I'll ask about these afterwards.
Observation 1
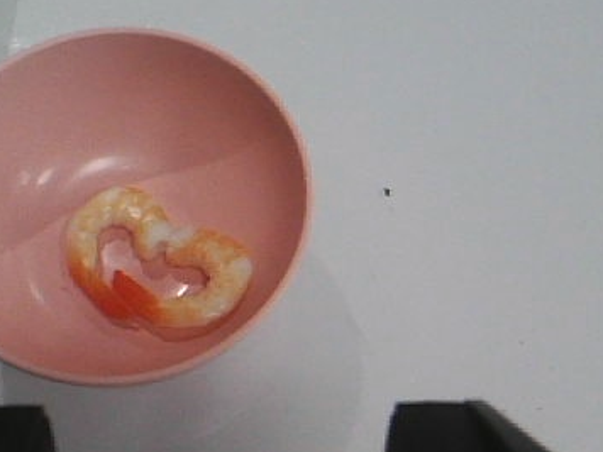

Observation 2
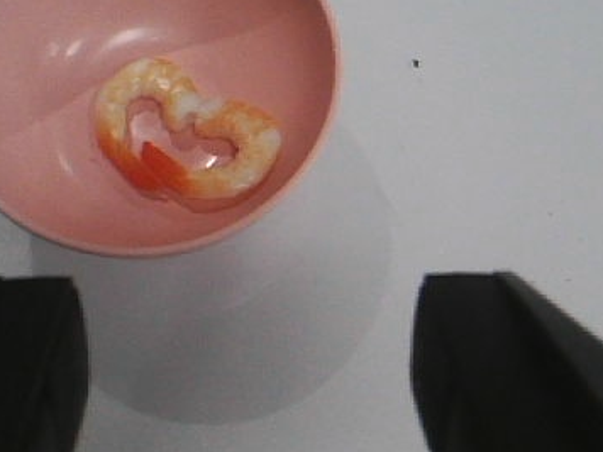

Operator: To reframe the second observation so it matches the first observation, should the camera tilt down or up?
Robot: up
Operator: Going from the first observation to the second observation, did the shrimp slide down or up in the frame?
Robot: up
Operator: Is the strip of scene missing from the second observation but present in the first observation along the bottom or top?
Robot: top
